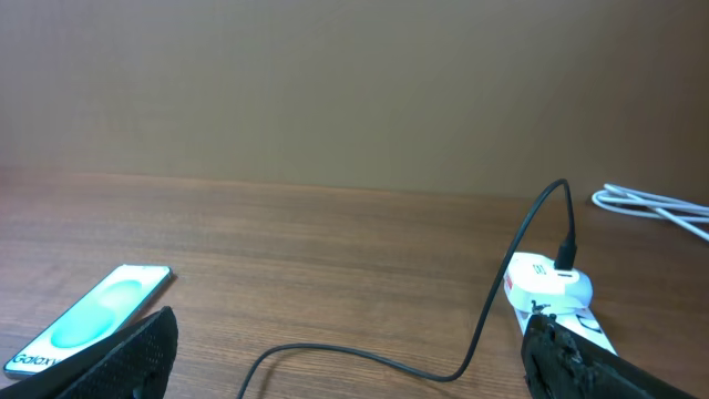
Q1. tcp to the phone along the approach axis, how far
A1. 197 millimeters

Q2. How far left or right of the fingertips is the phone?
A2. 244 millimeters left

